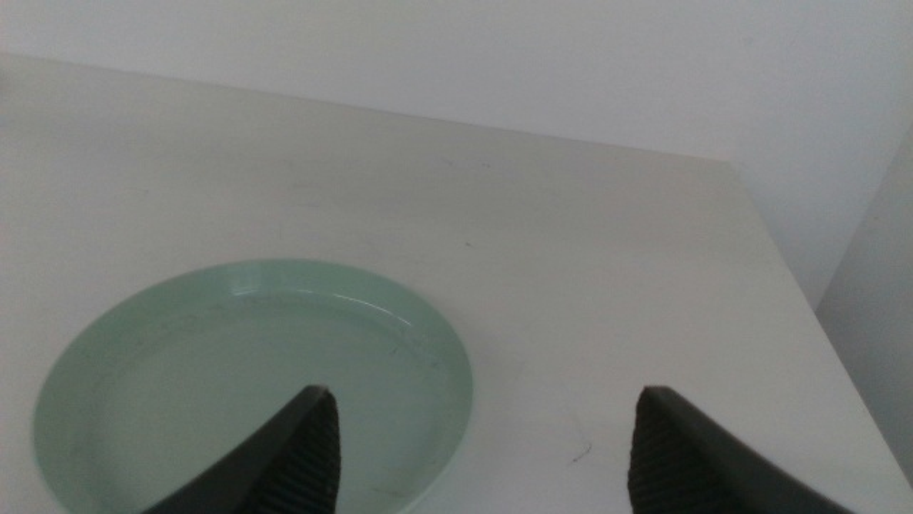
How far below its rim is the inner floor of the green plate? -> 0.5 in
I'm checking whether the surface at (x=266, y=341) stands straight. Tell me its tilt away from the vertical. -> 88°
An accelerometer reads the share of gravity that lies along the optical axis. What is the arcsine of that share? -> 34°
